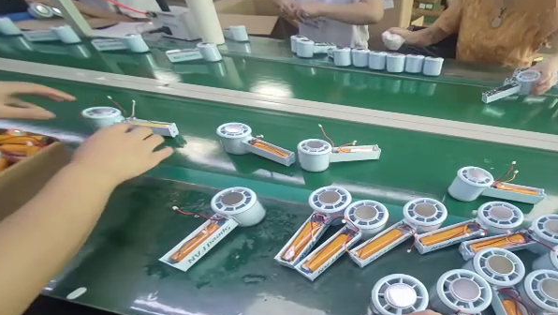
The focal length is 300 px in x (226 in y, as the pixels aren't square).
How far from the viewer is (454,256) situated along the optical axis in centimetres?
33.9

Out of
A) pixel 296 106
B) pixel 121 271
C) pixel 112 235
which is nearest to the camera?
pixel 121 271

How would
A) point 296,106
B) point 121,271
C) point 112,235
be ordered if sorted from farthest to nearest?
point 296,106, point 112,235, point 121,271

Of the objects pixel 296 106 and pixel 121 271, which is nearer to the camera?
pixel 121 271

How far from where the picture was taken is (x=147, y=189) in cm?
59.2

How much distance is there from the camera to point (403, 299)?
0.252 meters

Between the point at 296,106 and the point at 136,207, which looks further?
the point at 296,106

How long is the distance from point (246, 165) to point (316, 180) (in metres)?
0.153

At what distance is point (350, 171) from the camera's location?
0.572 m

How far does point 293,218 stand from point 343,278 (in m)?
0.148

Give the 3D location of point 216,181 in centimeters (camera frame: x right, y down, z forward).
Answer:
(-10.2, 5.6, 56.3)

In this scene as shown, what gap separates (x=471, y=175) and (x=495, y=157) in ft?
0.589

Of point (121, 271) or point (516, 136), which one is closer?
point (121, 271)

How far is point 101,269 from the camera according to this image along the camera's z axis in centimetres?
44.8

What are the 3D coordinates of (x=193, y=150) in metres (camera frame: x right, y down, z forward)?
(-0.425, -0.034, 1.828)

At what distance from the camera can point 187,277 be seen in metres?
0.398

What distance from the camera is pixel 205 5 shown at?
4.078ft

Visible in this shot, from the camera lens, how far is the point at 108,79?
1.107 metres

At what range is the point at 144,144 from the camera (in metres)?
0.577

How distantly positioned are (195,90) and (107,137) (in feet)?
1.389

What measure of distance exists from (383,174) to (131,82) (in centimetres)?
85.2

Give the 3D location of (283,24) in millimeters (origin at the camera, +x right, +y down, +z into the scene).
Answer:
(48, -817, 1640)

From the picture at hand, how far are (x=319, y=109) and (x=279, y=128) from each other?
0.111 m
